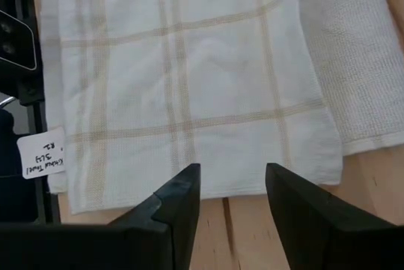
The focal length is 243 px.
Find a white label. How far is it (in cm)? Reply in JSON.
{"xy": [41, 153], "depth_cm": 20.3}
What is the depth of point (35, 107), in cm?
21.2
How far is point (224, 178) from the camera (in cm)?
17.7
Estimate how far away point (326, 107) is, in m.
0.170
